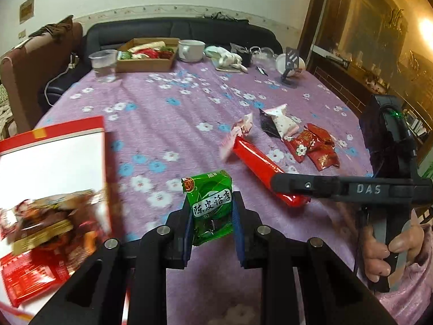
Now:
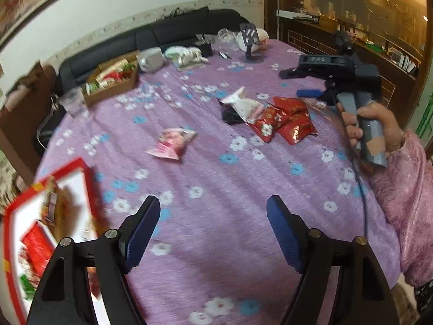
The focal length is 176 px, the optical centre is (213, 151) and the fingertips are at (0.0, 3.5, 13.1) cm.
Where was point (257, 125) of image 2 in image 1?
[293, 143]
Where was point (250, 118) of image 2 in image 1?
[287, 135]
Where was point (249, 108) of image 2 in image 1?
[287, 126]
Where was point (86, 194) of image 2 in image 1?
[102, 159]
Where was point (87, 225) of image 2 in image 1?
[98, 195]
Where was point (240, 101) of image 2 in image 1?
[282, 116]
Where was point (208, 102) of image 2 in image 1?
[247, 108]
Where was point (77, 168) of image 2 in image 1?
[95, 127]
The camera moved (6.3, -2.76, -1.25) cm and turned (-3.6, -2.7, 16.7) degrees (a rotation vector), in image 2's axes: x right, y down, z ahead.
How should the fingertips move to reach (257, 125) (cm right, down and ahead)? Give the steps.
Same point in image 1: (293, 143)
Lens distortion: too large to triangulate
Estimated depth ≈ 27.4 cm
Right of the camera ≈ 7.2 cm
Down from the camera ≈ -4.2 cm
From the fingertips = (right, down, depth) − fingertips = (7.2, -4.2, 27.4) − (0.0, 3.5, 13.1) = (7.2, -7.7, 14.3) cm
Between the fingers? no
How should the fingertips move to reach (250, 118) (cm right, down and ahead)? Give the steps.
Same point in image 1: (287, 135)
Lens distortion: too large to triangulate
Estimated depth ≈ 29.4 cm
Right of the camera ≈ 6.4 cm
Down from the camera ≈ -5.7 cm
From the fingertips = (right, down, depth) − fingertips = (6.4, -5.7, 29.4) − (0.0, 3.5, 13.1) = (6.4, -9.2, 16.3) cm
Between the fingers? no
